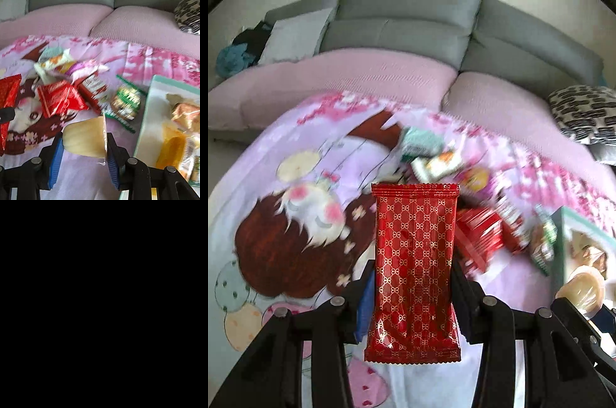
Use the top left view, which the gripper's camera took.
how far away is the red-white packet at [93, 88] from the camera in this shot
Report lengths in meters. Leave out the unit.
0.225
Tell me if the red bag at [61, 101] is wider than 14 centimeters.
No.
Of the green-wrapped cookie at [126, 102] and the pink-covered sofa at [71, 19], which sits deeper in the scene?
pink-covered sofa
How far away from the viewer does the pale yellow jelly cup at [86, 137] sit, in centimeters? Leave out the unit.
10.4
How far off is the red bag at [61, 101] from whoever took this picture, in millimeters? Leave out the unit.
196
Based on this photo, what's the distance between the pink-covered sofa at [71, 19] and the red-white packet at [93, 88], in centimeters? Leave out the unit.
51.7
